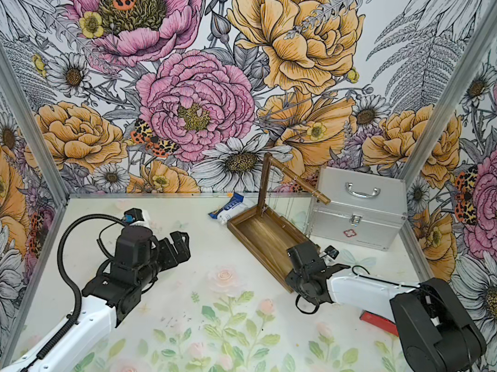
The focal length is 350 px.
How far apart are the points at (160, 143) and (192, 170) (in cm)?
14.9
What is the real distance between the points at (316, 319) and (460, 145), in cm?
62.2
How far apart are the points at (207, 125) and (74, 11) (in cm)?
43.5
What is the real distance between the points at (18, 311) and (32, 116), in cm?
56.9
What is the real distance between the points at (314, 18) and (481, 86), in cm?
46.0
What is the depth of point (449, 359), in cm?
48.2
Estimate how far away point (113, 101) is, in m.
1.01
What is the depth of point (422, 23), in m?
0.85
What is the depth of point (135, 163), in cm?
118.0
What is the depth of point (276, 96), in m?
1.00
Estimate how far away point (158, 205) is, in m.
1.25
